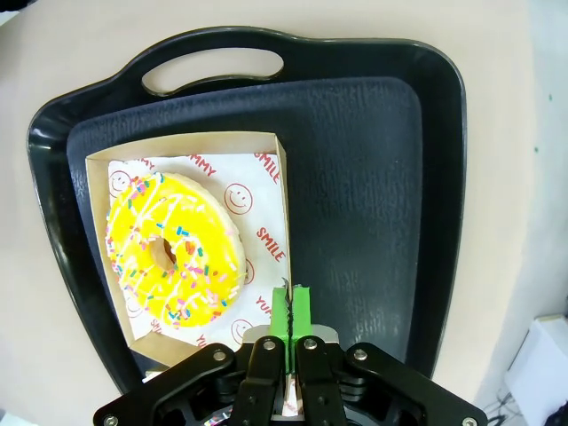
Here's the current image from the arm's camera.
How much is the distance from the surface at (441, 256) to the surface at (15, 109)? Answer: Around 35.2cm
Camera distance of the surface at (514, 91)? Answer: Around 17.3cm
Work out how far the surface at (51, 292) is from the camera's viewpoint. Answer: Around 25.4cm
